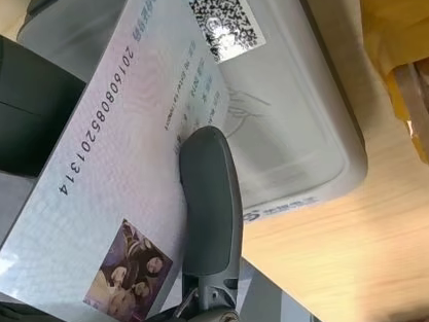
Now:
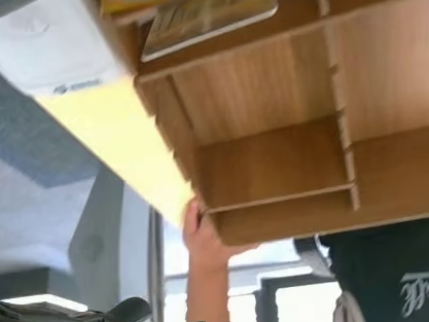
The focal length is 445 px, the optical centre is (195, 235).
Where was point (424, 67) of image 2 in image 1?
out of view
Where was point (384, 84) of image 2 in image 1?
out of view
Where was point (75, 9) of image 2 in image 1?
[295, 84]
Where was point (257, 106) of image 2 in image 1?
out of view
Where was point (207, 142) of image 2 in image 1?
out of view
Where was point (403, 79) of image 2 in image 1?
out of view
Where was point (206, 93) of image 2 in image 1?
out of view
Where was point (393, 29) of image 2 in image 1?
out of view
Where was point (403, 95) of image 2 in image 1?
out of view
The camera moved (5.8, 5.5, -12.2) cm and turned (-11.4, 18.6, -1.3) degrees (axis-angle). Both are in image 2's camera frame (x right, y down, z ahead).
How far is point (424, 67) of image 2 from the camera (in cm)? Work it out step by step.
Match in image 1: out of view, so can't triangulate
Depth ≈ 26.4 cm
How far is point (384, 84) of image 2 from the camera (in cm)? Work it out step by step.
Match in image 1: out of view, so can't triangulate
Depth ≈ 27.5 cm
